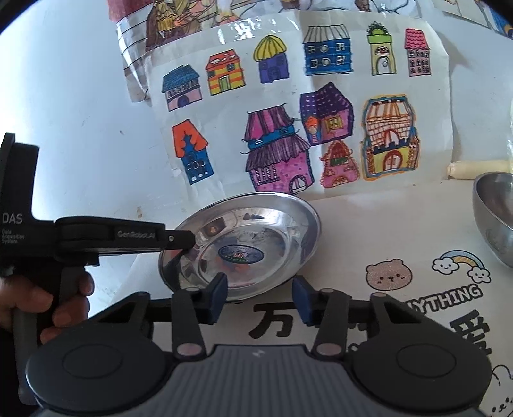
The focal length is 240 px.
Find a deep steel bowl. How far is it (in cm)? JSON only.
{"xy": [257, 238], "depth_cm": 24.0}
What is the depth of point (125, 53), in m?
0.203
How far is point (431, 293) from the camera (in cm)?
13.5
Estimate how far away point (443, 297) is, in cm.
12.7
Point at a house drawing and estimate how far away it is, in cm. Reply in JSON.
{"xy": [326, 45], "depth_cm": 19.5}
